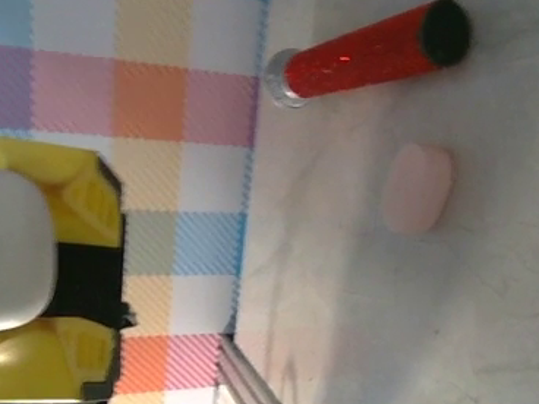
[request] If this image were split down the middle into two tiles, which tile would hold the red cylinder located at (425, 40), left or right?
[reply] right
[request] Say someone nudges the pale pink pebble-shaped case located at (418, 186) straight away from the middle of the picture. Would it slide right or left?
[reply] right
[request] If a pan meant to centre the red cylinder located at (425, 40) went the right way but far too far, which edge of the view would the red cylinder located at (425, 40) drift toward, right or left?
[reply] left
